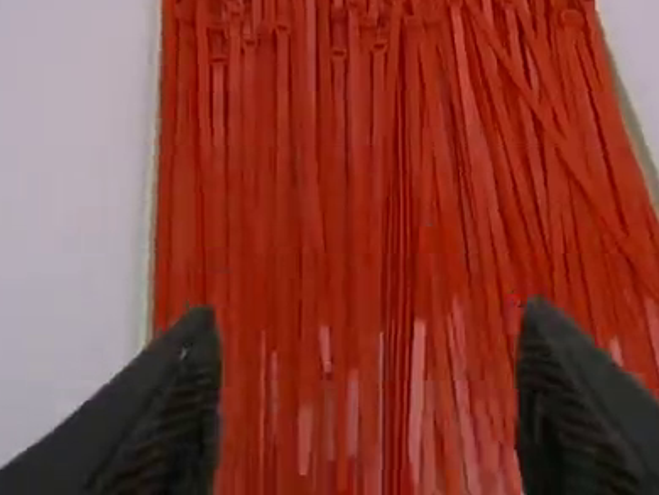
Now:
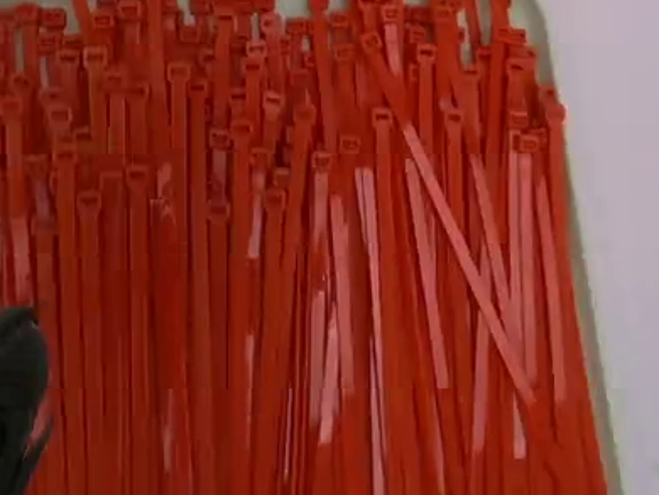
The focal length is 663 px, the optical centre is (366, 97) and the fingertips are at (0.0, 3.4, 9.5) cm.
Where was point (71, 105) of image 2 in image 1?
out of view
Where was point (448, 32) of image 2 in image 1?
out of view
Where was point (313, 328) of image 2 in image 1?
[411, 128]
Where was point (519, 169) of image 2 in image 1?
[563, 36]
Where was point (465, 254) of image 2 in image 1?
[526, 87]
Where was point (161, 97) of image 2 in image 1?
out of view
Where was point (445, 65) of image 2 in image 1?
out of view
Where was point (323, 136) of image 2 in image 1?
[411, 10]
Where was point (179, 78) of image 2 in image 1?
out of view
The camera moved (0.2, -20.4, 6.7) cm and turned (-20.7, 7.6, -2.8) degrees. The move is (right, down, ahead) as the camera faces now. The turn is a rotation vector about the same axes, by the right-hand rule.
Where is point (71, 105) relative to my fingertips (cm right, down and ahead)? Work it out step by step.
Match in image 1: out of view, so can't triangulate
Depth by eye ~ 26.8 cm
Right of the camera = (x - centre x) * depth / focal length = (71 - 366) * 26.8 / 663 = -11.9 cm
Down from the camera = (y - centre y) * depth / focal length = (105 - 97) * 26.8 / 663 = 0.3 cm
From the fingertips = (right, down, depth) - fingertips = (-11.9, 0.3, 26.8) - (0.0, 3.4, 9.5) = (-11.9, -3.1, 17.3) cm
Between the fingers? no
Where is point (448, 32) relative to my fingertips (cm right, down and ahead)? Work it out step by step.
Match in image 1: out of view, so can't triangulate
Depth by eye ~ 30.7 cm
Right of the camera = (x - centre x) * depth / focal length = (448 - 366) * 30.7 / 663 = 3.8 cm
Down from the camera = (y - centre y) * depth / focal length = (32 - 97) * 30.7 / 663 = -3.0 cm
From the fingertips = (right, down, depth) - fingertips = (3.8, -3.0, 30.7) - (0.0, 3.4, 9.5) = (3.8, -6.4, 21.2) cm
Between the fingers? no
